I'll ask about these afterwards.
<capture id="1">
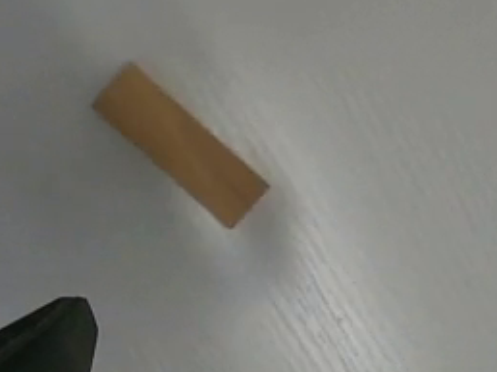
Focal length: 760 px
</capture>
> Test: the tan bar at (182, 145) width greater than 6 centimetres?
No
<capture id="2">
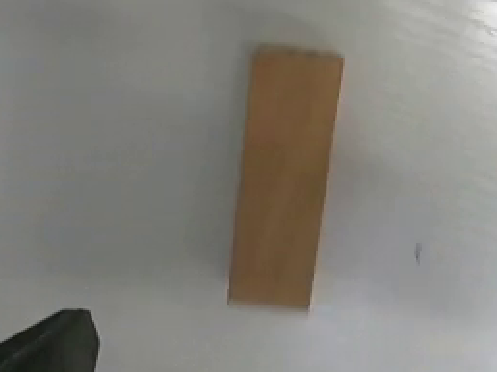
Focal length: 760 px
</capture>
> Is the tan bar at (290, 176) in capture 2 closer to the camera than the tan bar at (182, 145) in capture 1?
Yes
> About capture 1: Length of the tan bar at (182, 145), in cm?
Approximately 7.6 centimetres
